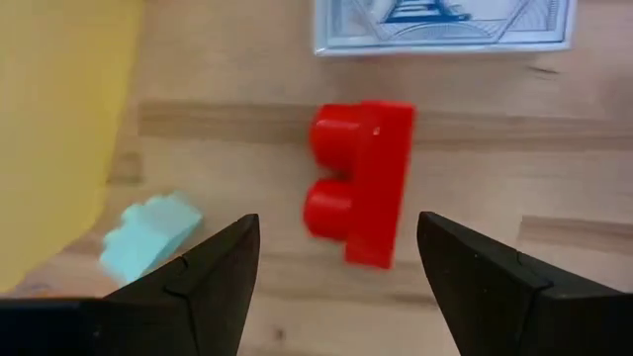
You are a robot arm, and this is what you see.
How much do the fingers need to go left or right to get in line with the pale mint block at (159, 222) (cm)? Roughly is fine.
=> left by 8 cm
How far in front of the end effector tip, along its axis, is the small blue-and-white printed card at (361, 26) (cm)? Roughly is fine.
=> 4 cm
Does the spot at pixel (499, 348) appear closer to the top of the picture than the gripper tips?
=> no
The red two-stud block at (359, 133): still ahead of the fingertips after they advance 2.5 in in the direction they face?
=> no
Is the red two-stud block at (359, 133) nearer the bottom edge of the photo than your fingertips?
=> no
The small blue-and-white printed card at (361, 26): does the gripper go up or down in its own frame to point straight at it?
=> up
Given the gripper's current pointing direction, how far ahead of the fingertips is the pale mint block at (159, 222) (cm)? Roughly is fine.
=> 4 cm
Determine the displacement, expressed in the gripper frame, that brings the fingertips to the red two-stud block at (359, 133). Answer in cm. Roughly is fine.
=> right by 1 cm, up by 3 cm and forward by 3 cm
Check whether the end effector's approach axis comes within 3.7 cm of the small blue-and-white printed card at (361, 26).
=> no
